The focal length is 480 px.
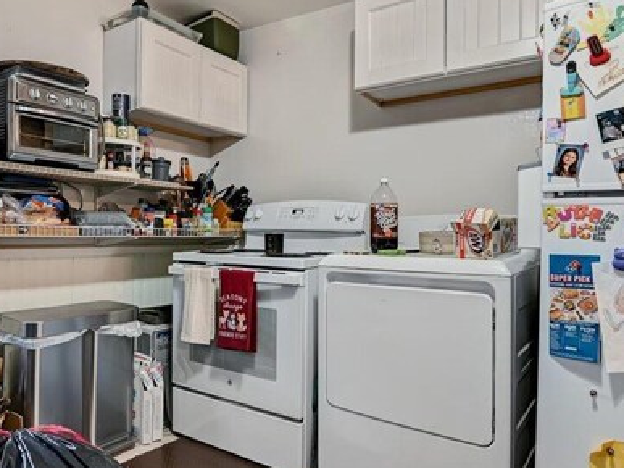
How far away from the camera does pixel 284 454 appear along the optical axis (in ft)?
7.11

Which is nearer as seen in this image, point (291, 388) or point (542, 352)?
point (542, 352)

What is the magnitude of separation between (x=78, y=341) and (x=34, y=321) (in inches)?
9.1

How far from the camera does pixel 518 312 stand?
1.75 metres

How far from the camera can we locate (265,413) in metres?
2.22

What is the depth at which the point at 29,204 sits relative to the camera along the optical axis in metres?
2.07

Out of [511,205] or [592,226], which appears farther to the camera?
[511,205]

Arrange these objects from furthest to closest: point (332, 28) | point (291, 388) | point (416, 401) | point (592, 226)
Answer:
point (332, 28)
point (291, 388)
point (416, 401)
point (592, 226)

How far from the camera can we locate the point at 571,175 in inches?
59.3

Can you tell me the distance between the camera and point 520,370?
1.78 metres

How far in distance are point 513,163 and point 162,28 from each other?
206 centimetres

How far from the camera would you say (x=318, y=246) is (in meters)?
2.83

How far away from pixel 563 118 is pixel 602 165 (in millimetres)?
179

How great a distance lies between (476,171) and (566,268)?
48.1 inches

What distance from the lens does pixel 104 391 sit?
2.24m

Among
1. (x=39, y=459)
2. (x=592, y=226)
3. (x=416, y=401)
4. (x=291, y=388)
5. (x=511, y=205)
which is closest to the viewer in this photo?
(x=39, y=459)

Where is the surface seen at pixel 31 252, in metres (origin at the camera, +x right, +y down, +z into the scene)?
(-1.46, 0.10, 2.33)

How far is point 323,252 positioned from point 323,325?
736 mm

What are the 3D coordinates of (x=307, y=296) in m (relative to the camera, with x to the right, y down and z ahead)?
(-0.03, 0.28, 2.13)

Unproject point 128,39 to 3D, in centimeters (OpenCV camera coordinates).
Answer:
(-104, -110, 260)

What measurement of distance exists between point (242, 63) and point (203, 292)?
1832 mm

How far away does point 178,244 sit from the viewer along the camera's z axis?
3232 mm

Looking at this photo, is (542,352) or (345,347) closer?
(542,352)
